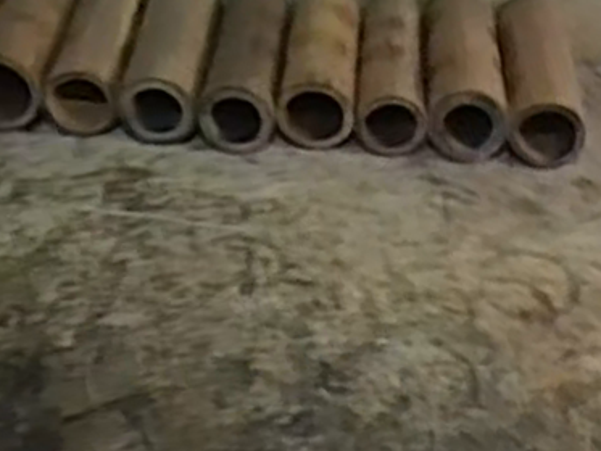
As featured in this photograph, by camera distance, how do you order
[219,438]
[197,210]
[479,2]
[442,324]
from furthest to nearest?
[479,2] → [197,210] → [442,324] → [219,438]

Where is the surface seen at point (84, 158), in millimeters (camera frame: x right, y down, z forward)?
(-152, -47, 827)

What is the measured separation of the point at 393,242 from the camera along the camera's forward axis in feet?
2.536

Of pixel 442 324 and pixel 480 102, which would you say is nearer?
pixel 442 324

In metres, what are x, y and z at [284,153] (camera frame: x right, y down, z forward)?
(-0.011, -0.051, 0.844)

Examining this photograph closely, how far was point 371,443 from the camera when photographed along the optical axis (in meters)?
0.632

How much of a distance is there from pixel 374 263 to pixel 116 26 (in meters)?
0.290

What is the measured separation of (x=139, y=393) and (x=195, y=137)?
0.787ft

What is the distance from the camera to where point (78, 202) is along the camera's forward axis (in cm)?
79.0

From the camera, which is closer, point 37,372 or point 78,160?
point 37,372

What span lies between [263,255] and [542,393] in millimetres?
203

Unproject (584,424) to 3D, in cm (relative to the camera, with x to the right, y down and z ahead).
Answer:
(16.1, 11.2, 64.9)

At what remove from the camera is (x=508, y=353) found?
0.688 meters

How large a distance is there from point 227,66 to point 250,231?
14.0 centimetres

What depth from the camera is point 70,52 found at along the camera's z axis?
0.857 m

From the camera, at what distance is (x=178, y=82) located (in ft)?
2.749

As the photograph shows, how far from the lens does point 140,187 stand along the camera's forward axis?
0.806 meters

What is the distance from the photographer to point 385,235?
0.779 meters

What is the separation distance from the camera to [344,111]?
83.0 cm

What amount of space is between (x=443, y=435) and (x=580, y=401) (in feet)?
0.284

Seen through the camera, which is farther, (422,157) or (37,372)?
(422,157)

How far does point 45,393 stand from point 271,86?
11.40 inches

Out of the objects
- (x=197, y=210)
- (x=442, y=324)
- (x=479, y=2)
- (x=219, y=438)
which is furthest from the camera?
(x=479, y=2)
